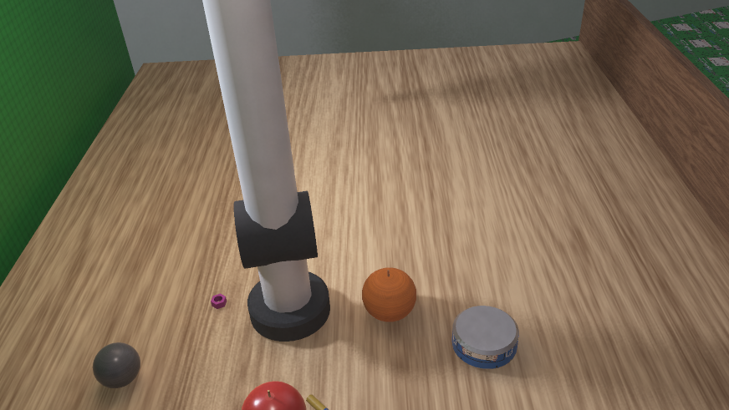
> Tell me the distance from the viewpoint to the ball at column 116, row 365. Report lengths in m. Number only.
0.776
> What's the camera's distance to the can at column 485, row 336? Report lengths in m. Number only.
0.800
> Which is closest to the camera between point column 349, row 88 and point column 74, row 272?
point column 74, row 272
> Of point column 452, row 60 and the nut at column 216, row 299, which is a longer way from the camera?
point column 452, row 60
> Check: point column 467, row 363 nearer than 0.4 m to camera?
no
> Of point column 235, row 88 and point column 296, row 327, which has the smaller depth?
point column 235, row 88
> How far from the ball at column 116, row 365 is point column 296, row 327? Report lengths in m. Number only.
0.226
